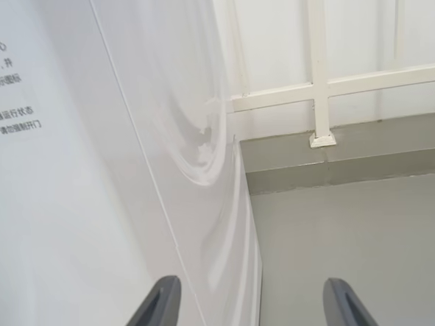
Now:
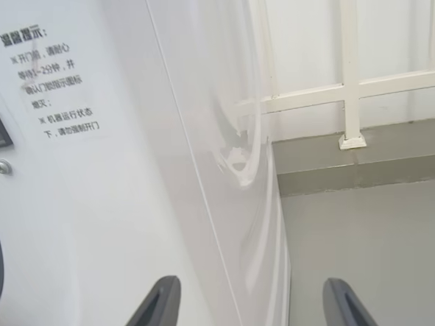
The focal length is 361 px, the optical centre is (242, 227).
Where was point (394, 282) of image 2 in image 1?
[362, 277]
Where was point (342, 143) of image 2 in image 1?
[313, 142]
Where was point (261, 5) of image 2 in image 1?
[230, 3]
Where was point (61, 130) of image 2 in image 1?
[3, 129]
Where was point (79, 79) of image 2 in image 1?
[17, 77]
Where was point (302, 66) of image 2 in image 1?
[271, 65]
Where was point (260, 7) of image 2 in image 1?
[229, 6]
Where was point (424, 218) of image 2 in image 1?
[391, 214]
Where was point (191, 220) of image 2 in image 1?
[142, 218]
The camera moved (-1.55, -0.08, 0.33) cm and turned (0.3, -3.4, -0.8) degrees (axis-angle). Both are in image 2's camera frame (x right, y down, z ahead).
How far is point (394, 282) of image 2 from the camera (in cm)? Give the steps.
Match in image 1: (362, 277)
Lens distortion: small
Without the rotation = (362, 277) rotated by (-0.3, 3.4, 0.8) degrees = (386, 282)
Disparity in x = 386 - 394 = -8 px, too small to triangulate
Depth ≈ 63.4 cm
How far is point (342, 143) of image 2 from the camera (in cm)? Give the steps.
Match in image 1: (313, 142)
Lens distortion: small
Without the rotation = (313, 142) rotated by (-0.3, 3.4, 0.8) degrees = (337, 144)
Disparity in x = 337 - 342 = -5 px, too small to triangulate
Depth ≈ 93.7 cm
